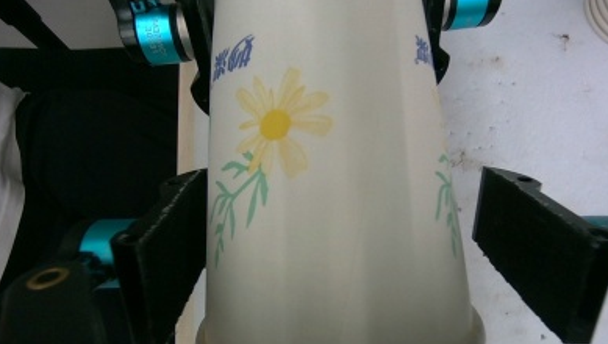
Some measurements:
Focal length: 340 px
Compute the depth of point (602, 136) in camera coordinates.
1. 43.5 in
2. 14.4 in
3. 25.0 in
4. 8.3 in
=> 4
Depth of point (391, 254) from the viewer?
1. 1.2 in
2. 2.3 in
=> 2
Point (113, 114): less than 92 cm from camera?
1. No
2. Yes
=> 2
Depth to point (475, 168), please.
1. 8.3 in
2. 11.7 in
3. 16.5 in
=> 1
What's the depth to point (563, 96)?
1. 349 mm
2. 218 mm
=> 2
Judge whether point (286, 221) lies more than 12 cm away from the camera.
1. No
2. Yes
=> 1
